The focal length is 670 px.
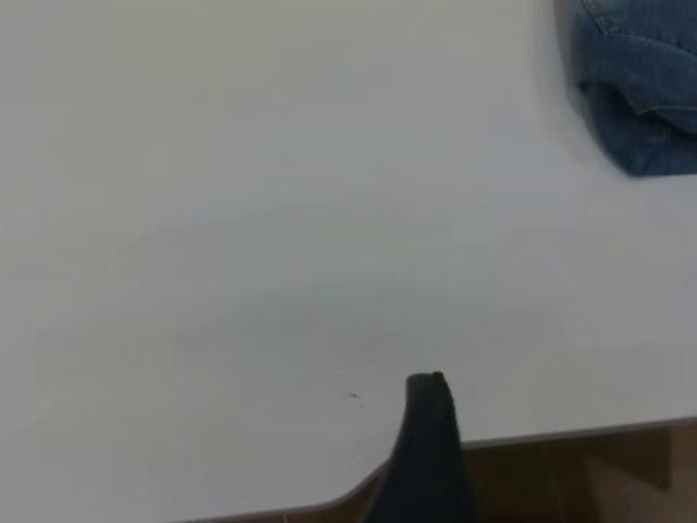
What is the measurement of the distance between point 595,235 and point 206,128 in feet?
0.997

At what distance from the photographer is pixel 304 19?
58.7 cm

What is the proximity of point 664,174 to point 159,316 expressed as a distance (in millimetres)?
367

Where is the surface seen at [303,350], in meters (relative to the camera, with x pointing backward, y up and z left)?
(-0.429, -0.052, 0.034)

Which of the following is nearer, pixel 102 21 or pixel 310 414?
pixel 310 414

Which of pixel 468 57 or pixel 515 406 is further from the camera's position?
pixel 468 57

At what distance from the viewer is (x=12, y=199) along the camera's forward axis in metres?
0.492

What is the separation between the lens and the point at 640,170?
48.2 centimetres

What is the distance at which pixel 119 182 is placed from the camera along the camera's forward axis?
19.69 inches

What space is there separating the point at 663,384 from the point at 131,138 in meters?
0.416

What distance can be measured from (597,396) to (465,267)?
4.64 inches

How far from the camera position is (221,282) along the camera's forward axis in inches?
17.96

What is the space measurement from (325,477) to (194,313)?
140 millimetres

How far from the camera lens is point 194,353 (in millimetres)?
428

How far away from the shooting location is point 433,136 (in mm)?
520

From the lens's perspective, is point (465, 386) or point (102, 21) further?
point (102, 21)

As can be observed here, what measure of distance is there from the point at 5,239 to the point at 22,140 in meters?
0.092

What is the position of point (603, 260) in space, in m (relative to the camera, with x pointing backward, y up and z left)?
(-0.463, 0.006, -0.171)

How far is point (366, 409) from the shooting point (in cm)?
40.8

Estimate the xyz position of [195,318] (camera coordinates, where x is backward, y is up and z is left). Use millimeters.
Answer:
(-441, -33, 106)

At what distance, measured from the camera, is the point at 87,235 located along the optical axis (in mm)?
476
